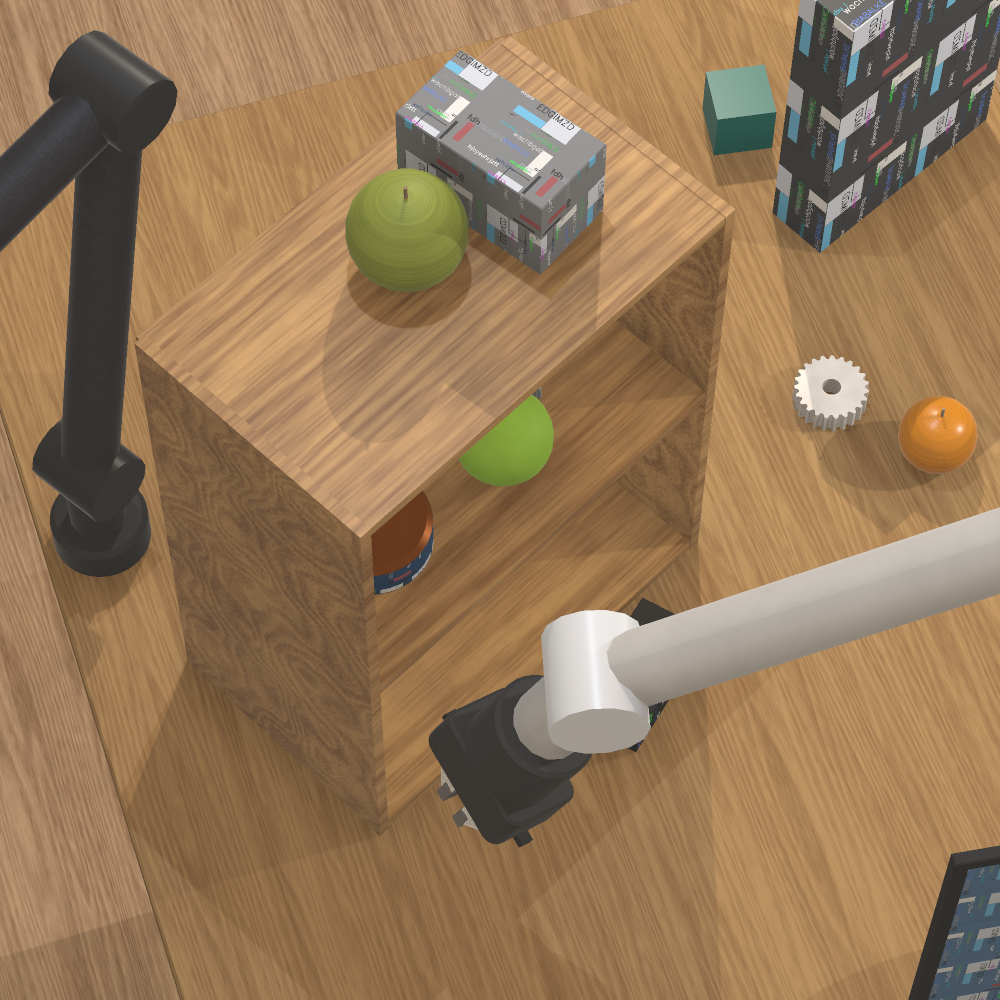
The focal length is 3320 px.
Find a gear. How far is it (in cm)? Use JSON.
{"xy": [827, 404], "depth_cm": 255.4}
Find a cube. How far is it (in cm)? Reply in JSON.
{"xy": [739, 109], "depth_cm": 266.0}
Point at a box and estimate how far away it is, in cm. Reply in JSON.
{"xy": [504, 159], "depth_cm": 207.0}
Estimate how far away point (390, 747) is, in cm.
241.7
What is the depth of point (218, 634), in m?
2.359
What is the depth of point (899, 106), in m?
2.561
